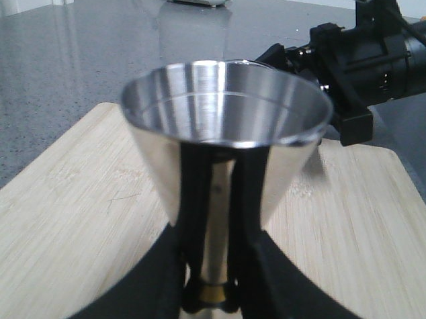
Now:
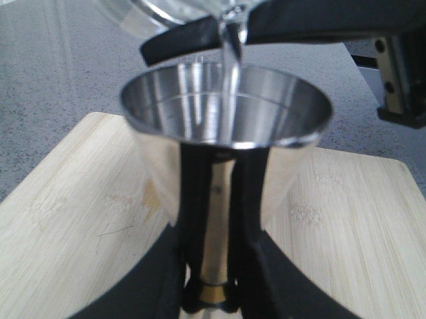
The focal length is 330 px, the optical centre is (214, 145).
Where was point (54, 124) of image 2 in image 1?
[66, 114]
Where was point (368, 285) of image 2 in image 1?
[356, 247]
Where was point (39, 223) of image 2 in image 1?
[55, 188]
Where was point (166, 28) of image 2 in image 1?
moved
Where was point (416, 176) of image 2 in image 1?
[406, 165]
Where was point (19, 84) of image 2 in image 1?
[33, 80]
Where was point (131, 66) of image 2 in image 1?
[138, 67]
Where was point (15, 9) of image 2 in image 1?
[28, 17]
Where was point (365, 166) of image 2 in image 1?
[356, 152]
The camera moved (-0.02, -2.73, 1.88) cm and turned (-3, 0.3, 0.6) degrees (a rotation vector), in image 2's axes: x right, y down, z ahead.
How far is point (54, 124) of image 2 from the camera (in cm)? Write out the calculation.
In image 1: (66, 114)
Lens distortion: small
Corrected for the turn = (66, 114) rotated by (3, -0.3, -0.6) degrees = (63, 98)
Parallax in y = 98 - 124 = -26 px
Pixels from centre = 98 - 145 = -47 px
Depth = (focal length * move down - pixels from centre * move ahead) / parallax = (330 * (-2.73) - (-47) * 1.88) / (-26) = (-900.9 - (-88.36)) / (-26) = -812.54 / (-26) = 31.3 cm
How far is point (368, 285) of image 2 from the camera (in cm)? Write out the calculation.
In image 1: (356, 247)
Lens distortion: small
Corrected for the turn = (356, 247) rotated by (3, -0.3, -0.6) degrees = (353, 227)
Parallax in y = 227 - 285 = -58 px
Pixels from centre = 227 - 145 = 82 px
Depth = (focal length * move down - pixels from centre * move ahead) / parallax = (330 * (-2.73) - 82 * 1.88) / (-58) = (-900.9 - 154.16) / (-58) = -1055.06 / (-58) = 18.2 cm
